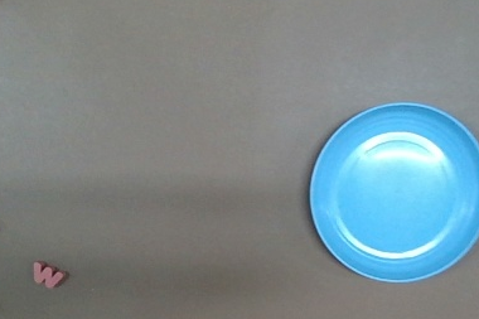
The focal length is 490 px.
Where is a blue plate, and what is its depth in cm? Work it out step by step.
Position in the image: (400, 193)
Endpoints: (400, 104), (400, 281)
Span in the image = 281 − 104 = 177 px
True span ≈ 19.7 cm
Depth = focal length × true span / span in the image = 490 × 19.7 / 177 = 54.5 cm
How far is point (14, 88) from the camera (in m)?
0.541
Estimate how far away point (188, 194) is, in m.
0.560
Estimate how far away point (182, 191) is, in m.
0.560
